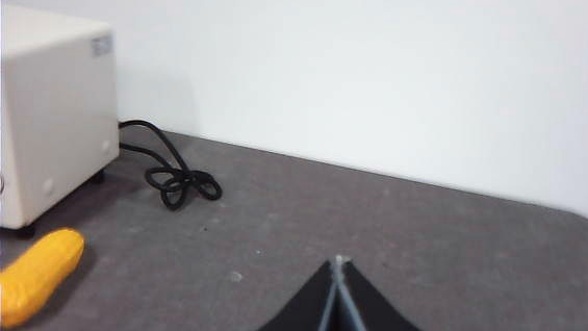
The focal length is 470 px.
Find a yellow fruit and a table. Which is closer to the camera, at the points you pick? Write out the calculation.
Yellow fruit: at (36, 272), depth ~ 40.6 cm
Table: at (467, 245), depth ~ 64.8 cm
Depths: 40.6 < 64.8
Answer: yellow fruit
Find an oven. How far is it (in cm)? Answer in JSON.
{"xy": [51, 109], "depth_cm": 47.5}
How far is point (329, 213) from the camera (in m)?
0.660
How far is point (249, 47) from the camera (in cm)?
75.2
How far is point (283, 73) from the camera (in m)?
0.764
